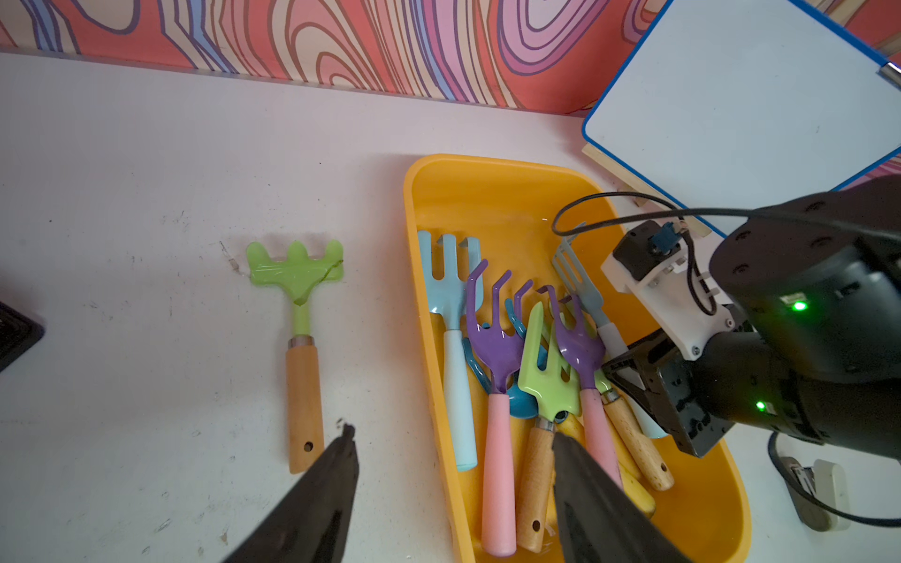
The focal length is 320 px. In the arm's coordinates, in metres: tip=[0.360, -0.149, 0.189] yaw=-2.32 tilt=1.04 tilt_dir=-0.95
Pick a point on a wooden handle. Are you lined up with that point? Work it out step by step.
Wooden handle: at (304, 399)
Spot straight below the gripper: (376, 469)
Offset right in the picture ≈ -0.059 m
Offset up in the picture ≈ 0.040 m
Picture right, in the arm's axes = (cos(yaw), sin(yaw)) = (cos(-2.32), sin(-2.32)) = (-0.681, -0.732)
Picture up, in the arm's axes = (-sin(yaw), cos(yaw)) = (0.732, -0.681)
Move = offset right × picture right + offset up × picture up = -0.059 × (-0.681, -0.732) + 0.040 × (0.732, -0.681) = (0.069, 0.016) m
Goal = tip + move = (0.360, -0.149) + (0.069, 0.016) = (0.429, -0.133) m
Length of the move = √(0.069² + 0.016²) = 0.071 m
Lined up (within 0.02 m)? 0.071 ≥ 0.02, so no
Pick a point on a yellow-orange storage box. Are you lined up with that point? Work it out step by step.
Yellow-orange storage box: at (497, 195)
Spot straight below the gripper: (376, 469)
Offset right in the picture ≈ 0.100 m
Offset up in the picture ≈ 0.255 m
Picture right, in the arm's axes = (cos(yaw), sin(yaw)) = (cos(-2.32), sin(-2.32)) = (-0.681, -0.732)
Picture up, in the arm's axes = (-sin(yaw), cos(yaw)) = (0.732, -0.681)
Move = offset right × picture right + offset up × picture up = 0.100 × (-0.681, -0.732) + 0.255 × (0.732, -0.681) = (0.119, -0.247) m
Goal = tip + move = (0.360, -0.149) + (0.119, -0.247) = (0.479, -0.396) m
Length of the move = √(0.119² + (-0.247)²) = 0.274 m
Lined up (within 0.02 m)? 0.274 ≥ 0.02, so no
